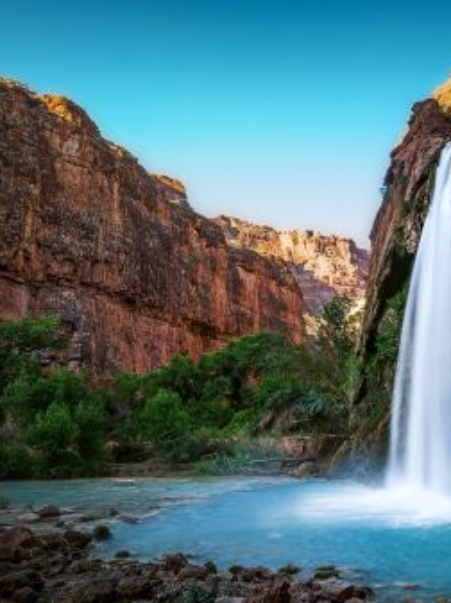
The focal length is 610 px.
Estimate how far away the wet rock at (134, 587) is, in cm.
556.6
